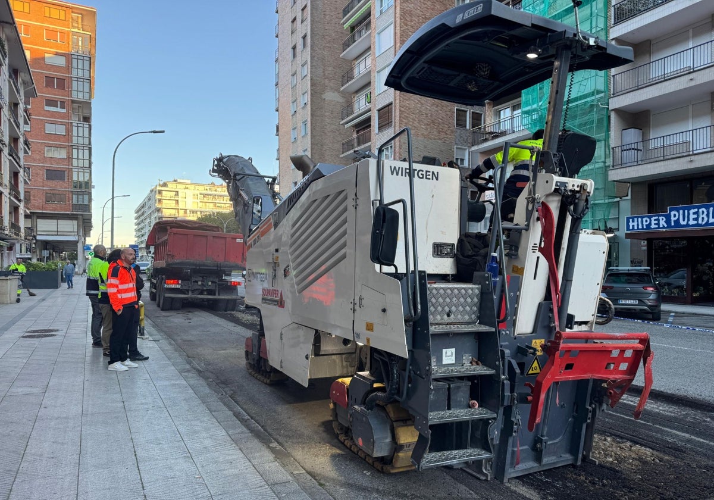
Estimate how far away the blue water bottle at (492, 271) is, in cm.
363.9
